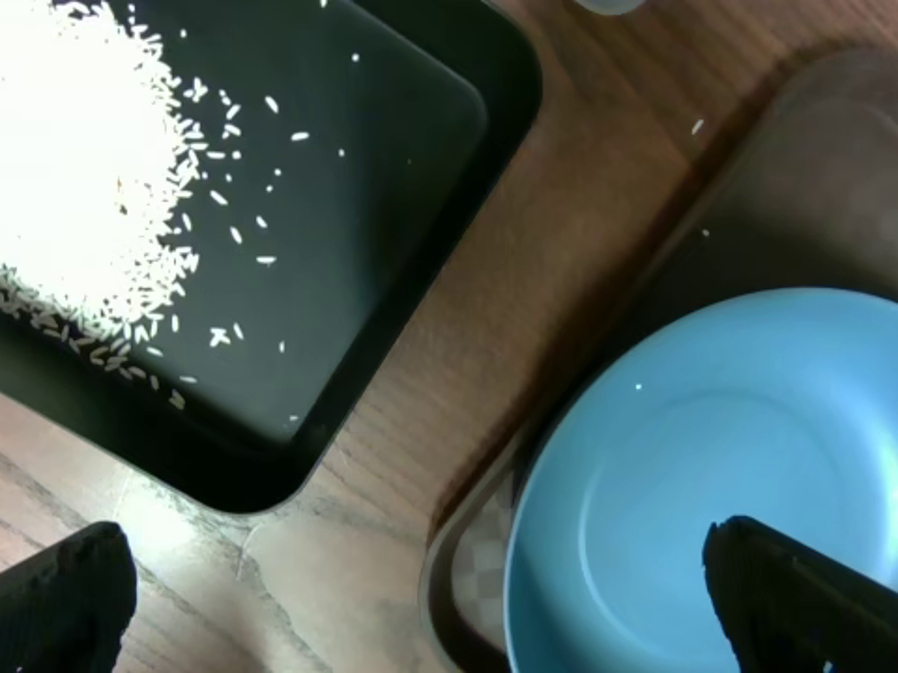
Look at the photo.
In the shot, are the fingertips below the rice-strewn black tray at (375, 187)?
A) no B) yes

B

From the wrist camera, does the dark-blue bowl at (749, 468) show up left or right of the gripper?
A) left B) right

B

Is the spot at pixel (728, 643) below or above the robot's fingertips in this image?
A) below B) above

A

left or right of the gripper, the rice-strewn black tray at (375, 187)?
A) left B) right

A

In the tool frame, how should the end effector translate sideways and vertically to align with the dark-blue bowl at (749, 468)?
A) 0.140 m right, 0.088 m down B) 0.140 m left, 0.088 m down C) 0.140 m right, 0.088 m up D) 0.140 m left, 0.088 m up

A

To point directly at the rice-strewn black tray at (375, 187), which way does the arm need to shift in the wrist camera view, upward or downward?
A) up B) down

A

